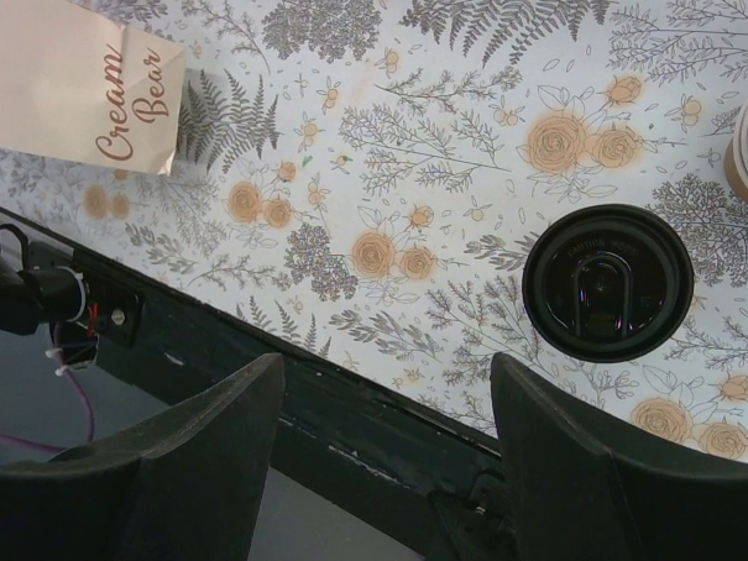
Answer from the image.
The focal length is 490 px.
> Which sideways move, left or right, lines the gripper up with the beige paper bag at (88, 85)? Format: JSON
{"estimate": "left"}
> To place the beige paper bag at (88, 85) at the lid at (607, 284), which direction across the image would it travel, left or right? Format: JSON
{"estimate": "right"}
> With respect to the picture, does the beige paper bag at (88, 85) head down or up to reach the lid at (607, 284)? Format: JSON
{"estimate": "down"}
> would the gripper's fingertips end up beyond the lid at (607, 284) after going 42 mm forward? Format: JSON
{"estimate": false}
